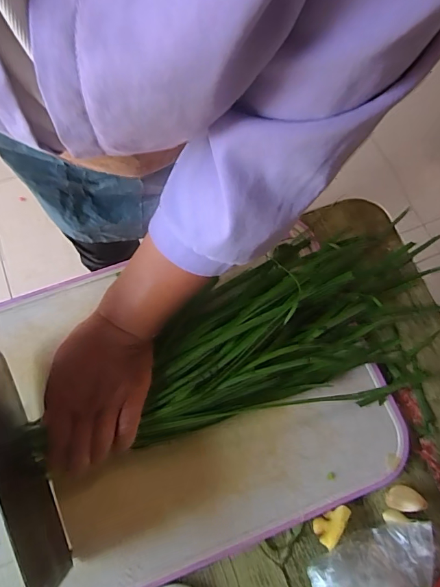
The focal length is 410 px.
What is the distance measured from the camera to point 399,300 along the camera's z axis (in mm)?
407

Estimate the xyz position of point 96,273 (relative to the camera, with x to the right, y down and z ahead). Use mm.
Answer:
(-121, -19, 399)

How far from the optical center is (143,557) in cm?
32.7

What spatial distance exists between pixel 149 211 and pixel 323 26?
0.443 m

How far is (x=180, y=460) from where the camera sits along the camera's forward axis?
1.144 feet

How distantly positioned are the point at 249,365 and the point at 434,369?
18.6cm

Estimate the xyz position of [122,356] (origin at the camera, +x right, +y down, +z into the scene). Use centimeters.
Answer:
(-8.0, 5.1, 33.4)

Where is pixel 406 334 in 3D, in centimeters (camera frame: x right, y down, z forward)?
(18.1, 4.0, 39.6)

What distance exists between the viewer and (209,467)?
13.69 inches

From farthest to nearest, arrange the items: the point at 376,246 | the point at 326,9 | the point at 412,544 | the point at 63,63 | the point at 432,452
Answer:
the point at 376,246
the point at 432,452
the point at 412,544
the point at 63,63
the point at 326,9

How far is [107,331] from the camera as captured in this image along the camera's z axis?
13.13 inches

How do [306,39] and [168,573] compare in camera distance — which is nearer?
[306,39]

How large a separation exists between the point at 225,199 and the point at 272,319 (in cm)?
15.5

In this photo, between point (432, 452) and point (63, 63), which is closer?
point (63, 63)

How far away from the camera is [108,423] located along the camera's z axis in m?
0.321

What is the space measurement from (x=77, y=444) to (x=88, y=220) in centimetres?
34.2

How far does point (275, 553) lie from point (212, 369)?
0.158m

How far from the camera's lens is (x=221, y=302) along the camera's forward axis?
388 mm

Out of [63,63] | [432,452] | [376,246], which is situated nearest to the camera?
[63,63]

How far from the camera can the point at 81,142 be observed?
0.663 ft

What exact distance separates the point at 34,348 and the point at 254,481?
23.2cm

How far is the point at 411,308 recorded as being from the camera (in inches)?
15.85

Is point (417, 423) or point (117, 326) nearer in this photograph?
point (117, 326)
